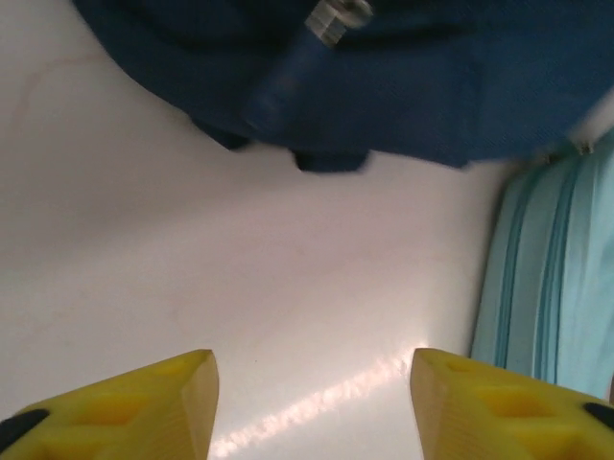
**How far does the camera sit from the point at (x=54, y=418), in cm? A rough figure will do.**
6 centimeters

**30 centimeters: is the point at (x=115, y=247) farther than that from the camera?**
no

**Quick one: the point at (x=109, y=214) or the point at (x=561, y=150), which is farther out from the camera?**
the point at (x=561, y=150)

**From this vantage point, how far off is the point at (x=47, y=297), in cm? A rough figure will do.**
17 centimeters

